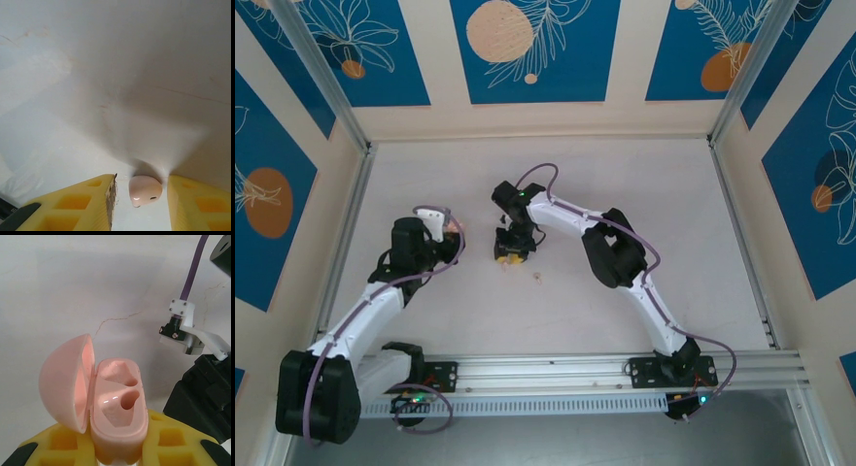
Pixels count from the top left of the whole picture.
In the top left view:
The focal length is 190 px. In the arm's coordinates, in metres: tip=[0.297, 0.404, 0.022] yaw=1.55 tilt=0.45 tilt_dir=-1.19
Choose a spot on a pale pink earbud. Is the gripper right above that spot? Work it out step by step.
Pale pink earbud: at (145, 190)
Going straight down, the gripper lands at: (141, 183)
Gap right in the image ≈ 0.004 m
Gap up in the image ≈ 0.001 m
Image right, in the arm's axes = (cos(yaw), sin(yaw)) = (cos(1.55), sin(1.55)) = (0.021, 1.000)
Image up, in the arm's axes = (-sin(yaw), cos(yaw)) = (-1.000, 0.021)
Move = gap right × image right + gap up × image up = 0.004 × (0.021, 1.000) + 0.001 × (-1.000, 0.021) = (-0.001, 0.004) m
Target = tip + move = (0.297, 0.404) + (-0.001, 0.004) = (0.296, 0.408) m
Length of the move = √((-0.001)² + 0.004²) = 0.004 m
Lined up (within 0.02 m)? 0.004 < 0.02, so yes
